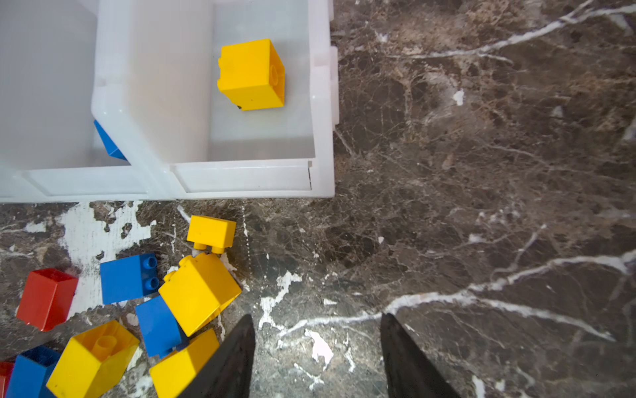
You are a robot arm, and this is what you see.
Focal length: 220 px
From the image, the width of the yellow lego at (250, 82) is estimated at five centimetres.
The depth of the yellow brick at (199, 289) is fifteen centimetres.
